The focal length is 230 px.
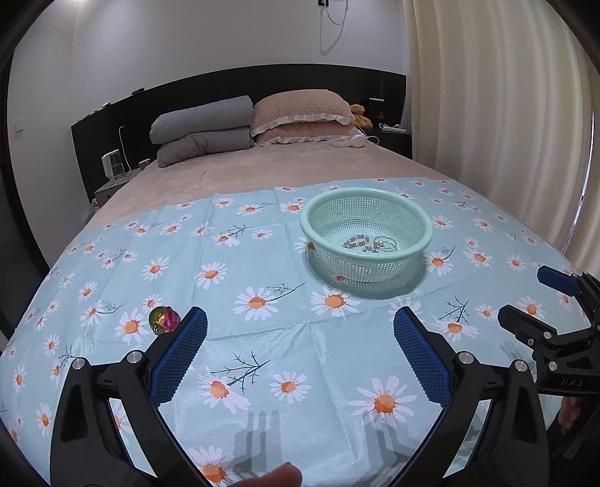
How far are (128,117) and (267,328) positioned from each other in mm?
1956

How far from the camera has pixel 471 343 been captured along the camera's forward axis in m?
0.216

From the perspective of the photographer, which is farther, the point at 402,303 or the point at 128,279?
the point at 128,279

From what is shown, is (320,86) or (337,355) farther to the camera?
(320,86)

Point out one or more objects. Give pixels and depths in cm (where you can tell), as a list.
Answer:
- daisy-print cloth (263,337): 25.8 cm
- beaded bracelet (356,242)
- mint green mesh basket (424,221)
- iridescent round jewel (164,319): 25.8 cm

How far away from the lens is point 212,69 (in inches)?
50.10

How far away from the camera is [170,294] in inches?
12.42

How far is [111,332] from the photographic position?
0.243 metres

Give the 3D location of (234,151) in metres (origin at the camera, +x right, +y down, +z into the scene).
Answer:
(-0.369, -0.532, 1.233)

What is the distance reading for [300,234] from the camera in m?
0.437

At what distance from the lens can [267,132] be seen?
4.249ft

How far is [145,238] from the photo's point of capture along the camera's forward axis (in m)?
0.460

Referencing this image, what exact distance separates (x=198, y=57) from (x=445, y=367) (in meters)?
2.004

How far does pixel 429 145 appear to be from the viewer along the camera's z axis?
1365 millimetres

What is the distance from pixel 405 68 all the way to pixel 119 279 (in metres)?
2.401

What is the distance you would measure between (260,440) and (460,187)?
917 mm

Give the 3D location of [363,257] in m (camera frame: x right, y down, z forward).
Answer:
(0.077, 0.017, 0.268)

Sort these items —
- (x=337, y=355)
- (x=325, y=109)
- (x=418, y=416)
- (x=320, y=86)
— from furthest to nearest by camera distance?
1. (x=320, y=86)
2. (x=325, y=109)
3. (x=337, y=355)
4. (x=418, y=416)
